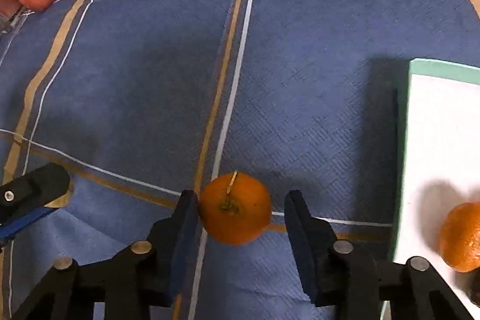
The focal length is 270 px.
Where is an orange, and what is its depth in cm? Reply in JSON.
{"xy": [236, 202], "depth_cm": 11.4}
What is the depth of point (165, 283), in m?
0.07
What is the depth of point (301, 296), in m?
0.11
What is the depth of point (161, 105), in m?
0.18
